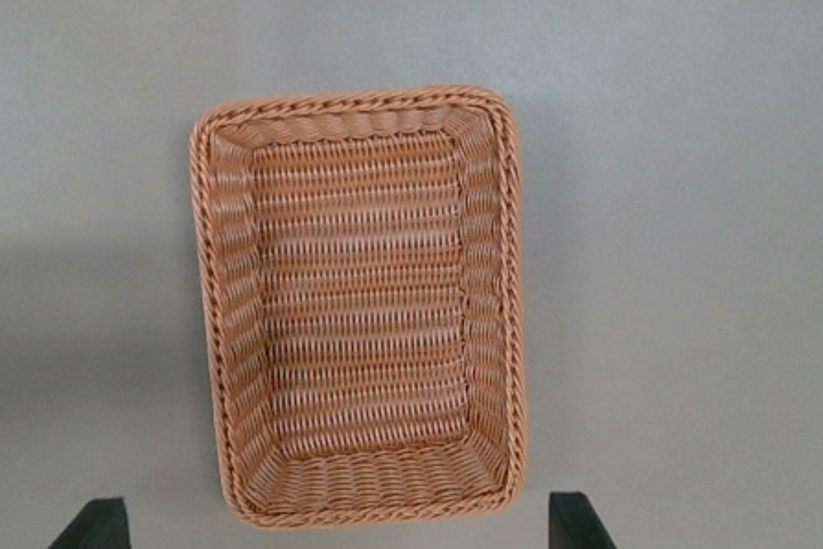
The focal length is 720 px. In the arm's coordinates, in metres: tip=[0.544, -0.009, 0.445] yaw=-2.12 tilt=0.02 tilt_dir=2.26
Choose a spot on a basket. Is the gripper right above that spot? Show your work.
Basket: at (356, 303)
Going straight down, the gripper lands at: (373, 249)
Gap right in the image ≈ -0.015 m
Gap up in the image ≈ -0.044 m
Image right, in the arm's axes = (cos(yaw), sin(yaw)) = (cos(-2.12), sin(-2.12)) = (-0.522, -0.853)
Image up, in the arm's axes = (-sin(yaw), cos(yaw)) = (0.853, -0.522)
Move = gap right * image right + gap up * image up = -0.015 * (-0.522, -0.853) + (-0.044) * (0.853, -0.522) = (-0.030, 0.036) m
Goal = tip + move = (0.544, -0.009) + (-0.030, 0.036) = (0.514, 0.027) m
Length of the move = sqrt((-0.030)^2 + 0.036^2) = 0.047 m
Lined up (within 0.02 m)? 0.047 >= 0.02, so no
